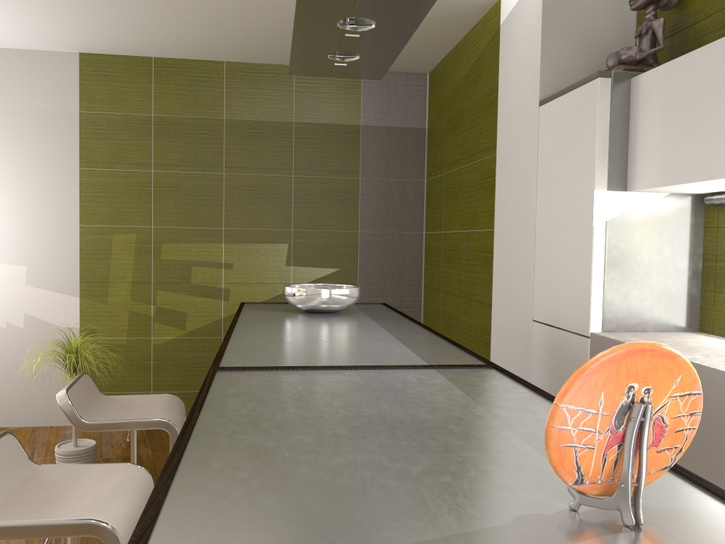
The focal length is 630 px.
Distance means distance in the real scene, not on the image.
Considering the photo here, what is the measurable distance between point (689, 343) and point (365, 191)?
3077 millimetres

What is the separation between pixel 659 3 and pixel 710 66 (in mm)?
824

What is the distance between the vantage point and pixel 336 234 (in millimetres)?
4913

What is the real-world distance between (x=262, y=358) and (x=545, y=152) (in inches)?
72.9

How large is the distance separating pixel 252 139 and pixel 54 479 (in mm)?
3425

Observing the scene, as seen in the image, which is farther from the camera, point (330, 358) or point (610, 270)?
point (610, 270)

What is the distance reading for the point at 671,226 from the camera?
2458mm

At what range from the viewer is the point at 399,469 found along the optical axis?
797mm

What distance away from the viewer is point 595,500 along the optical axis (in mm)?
670

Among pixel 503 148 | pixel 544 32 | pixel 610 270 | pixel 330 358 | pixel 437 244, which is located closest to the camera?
pixel 330 358

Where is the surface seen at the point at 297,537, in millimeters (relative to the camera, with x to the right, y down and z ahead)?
(-63, 258, 612)

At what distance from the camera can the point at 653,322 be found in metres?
2.47

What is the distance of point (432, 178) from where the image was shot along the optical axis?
15.8 ft

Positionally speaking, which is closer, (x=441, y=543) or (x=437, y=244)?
(x=441, y=543)

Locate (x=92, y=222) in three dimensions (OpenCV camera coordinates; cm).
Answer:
(-200, -36, 465)

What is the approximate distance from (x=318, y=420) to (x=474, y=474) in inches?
12.2

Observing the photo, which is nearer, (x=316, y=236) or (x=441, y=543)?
(x=441, y=543)

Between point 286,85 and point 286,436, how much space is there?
13.9 ft

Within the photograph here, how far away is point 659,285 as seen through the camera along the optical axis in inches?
97.0

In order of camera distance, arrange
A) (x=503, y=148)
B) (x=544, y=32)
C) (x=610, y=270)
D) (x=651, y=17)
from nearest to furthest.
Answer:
(x=610, y=270), (x=651, y=17), (x=544, y=32), (x=503, y=148)

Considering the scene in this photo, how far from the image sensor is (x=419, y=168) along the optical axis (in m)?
4.98

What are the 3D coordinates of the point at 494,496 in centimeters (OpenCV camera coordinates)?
(15, 26, 72)

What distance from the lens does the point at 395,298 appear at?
5.01 m
